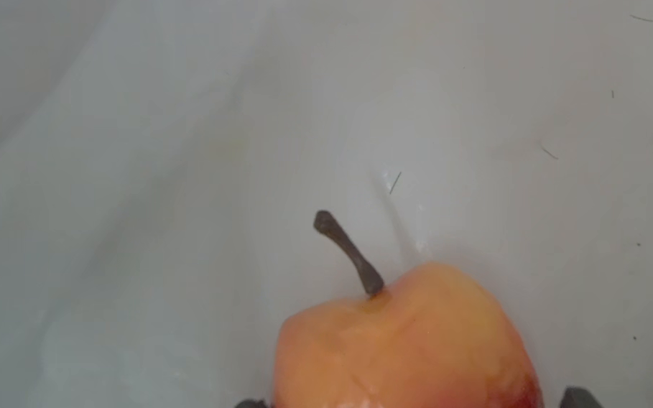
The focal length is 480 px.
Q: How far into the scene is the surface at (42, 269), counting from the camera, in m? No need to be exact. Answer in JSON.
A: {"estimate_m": 0.15}
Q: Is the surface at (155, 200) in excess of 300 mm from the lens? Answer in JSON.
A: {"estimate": false}
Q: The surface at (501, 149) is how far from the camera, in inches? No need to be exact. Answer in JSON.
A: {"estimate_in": 6}
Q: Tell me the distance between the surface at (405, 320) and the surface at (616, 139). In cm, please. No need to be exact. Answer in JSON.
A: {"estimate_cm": 10}
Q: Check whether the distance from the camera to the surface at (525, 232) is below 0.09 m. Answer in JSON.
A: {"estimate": false}
